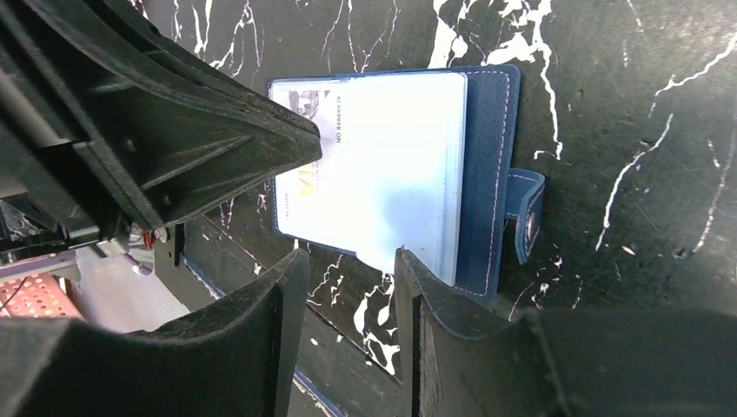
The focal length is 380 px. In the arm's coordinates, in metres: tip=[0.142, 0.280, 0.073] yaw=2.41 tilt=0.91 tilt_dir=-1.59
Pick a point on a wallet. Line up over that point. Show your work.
Wallet: at (413, 186)
Where the gripper would land: (408, 233)
Error right in the image ≈ 0.002 m
Error up in the image ≈ 0.023 m
Image right, in the arm's axes = (cos(yaw), sin(yaw)) = (cos(2.41), sin(2.41)) = (-0.744, 0.668)
Image up, in the arm's axes = (-sin(yaw), cos(yaw)) = (-0.668, -0.744)
Move = error right * image right + error up * image up = 0.002 * (-0.744, 0.668) + 0.023 * (-0.668, -0.744) = (-0.017, -0.016) m
Goal = tip + move = (0.142, 0.280) + (-0.017, -0.016) = (0.125, 0.264) m
Distance to move = sqrt((-0.017)^2 + (-0.016)^2) = 0.023 m
Lined up before the move (within 0.02 m)? 0.023 >= 0.02, so no
